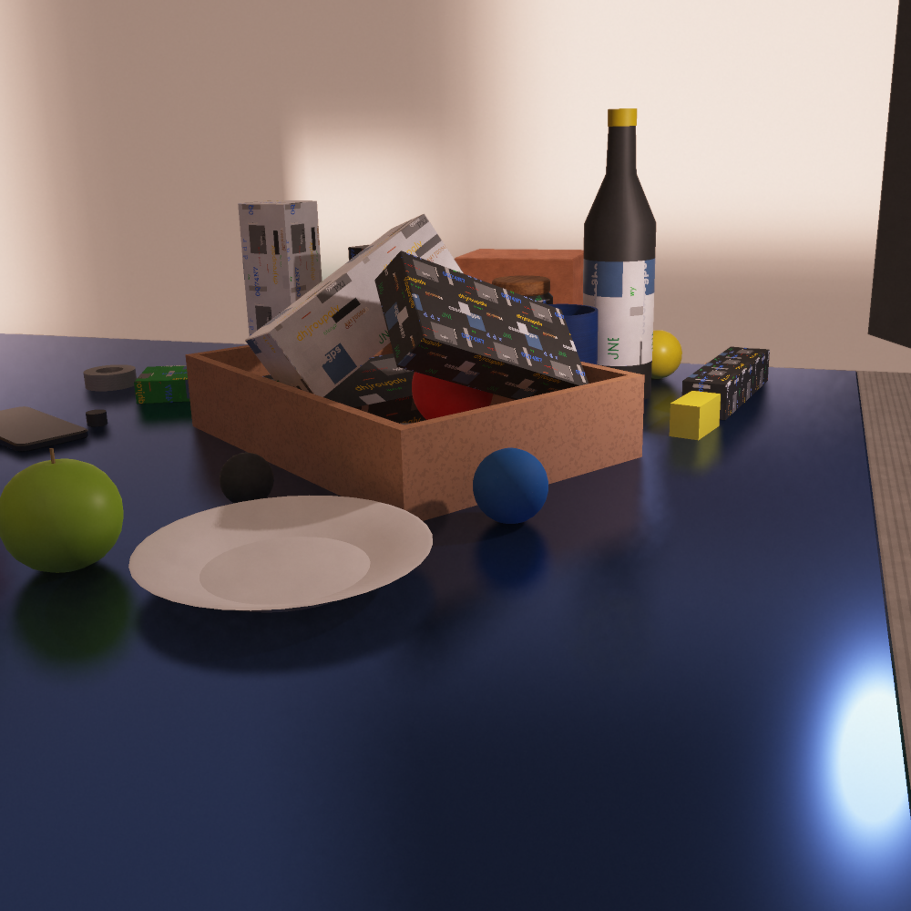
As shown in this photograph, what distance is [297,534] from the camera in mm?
757

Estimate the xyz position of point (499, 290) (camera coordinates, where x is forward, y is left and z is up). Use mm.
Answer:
(917, -39, 146)

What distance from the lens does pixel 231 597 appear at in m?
0.659

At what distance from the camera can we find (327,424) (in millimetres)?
844

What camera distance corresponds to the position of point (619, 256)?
1.073m

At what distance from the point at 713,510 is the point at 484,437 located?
0.607ft

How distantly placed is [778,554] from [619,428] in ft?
0.744

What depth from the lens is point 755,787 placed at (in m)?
0.462

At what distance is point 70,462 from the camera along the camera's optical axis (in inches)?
27.80

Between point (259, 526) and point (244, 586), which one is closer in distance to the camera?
point (244, 586)

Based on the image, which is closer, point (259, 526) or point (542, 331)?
point (259, 526)

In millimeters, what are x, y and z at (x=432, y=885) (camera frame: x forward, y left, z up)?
(407, 9, -168)

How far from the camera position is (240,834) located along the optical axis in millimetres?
440

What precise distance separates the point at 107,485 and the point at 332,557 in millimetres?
161

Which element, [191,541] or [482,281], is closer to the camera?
[191,541]

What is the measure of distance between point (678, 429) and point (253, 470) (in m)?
0.409

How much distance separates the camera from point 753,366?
112.1 cm
